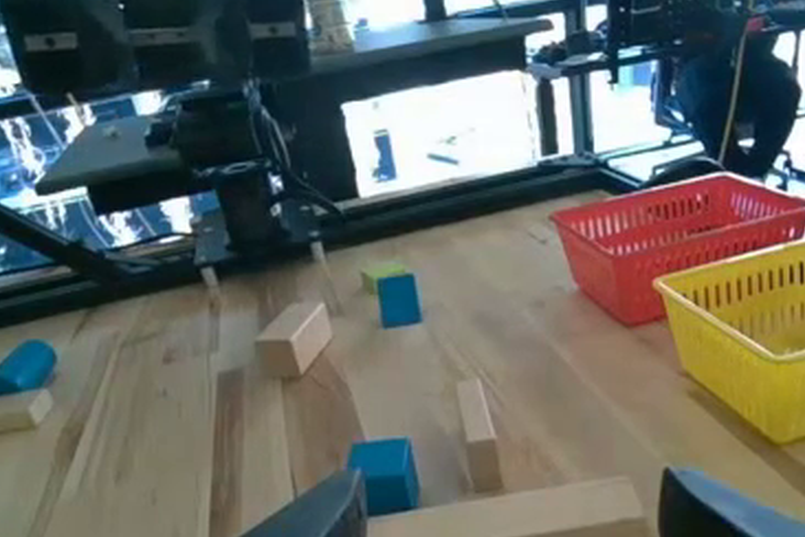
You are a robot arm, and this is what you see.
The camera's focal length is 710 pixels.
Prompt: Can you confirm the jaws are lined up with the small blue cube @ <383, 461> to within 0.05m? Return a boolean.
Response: false

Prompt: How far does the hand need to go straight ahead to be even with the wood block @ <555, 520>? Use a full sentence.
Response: The forward distance from the fingertips along the approach axis to the wood block @ <555, 520> is 0.172m.

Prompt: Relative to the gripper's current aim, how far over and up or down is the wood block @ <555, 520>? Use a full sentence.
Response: The sideways and vertical offset from the gripper's axis to the wood block @ <555, 520> is 0.034m to the right and 0.111m down.

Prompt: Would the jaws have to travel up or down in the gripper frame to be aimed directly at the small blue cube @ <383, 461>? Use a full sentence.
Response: For pointing at the small blue cube @ <383, 461>, the required vertical shift in gripper coordinates is down.

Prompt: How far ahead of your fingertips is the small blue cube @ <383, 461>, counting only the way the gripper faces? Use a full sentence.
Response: Along where the gripper points, the separation between its tips and the small blue cube @ <383, 461> is 0.207m.

